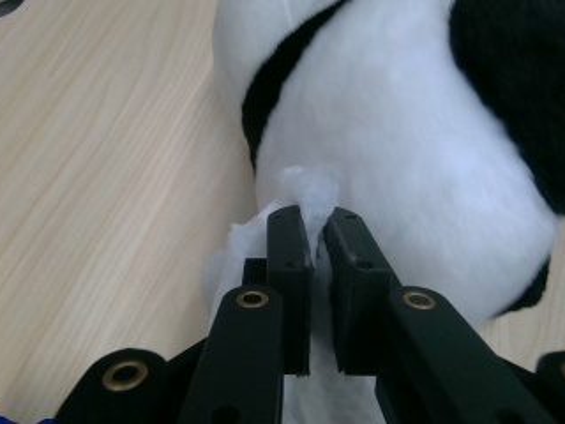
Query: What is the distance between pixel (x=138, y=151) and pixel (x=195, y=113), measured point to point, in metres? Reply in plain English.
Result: ~0.047 meters
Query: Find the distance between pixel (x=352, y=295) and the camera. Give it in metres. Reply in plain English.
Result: I'd say 0.074 meters.
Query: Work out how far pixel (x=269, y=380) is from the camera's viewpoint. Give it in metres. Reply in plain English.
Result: It's 0.052 meters away.
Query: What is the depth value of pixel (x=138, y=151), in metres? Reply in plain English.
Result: Looks like 0.258 meters.
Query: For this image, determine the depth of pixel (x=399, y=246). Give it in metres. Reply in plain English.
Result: 0.097 meters or so.
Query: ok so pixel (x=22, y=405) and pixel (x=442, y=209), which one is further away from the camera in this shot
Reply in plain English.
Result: It's pixel (x=22, y=405).
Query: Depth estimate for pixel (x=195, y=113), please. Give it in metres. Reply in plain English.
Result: It's 0.269 meters away.
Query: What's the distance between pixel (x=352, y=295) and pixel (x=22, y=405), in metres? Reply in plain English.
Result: That's roughly 0.213 meters.
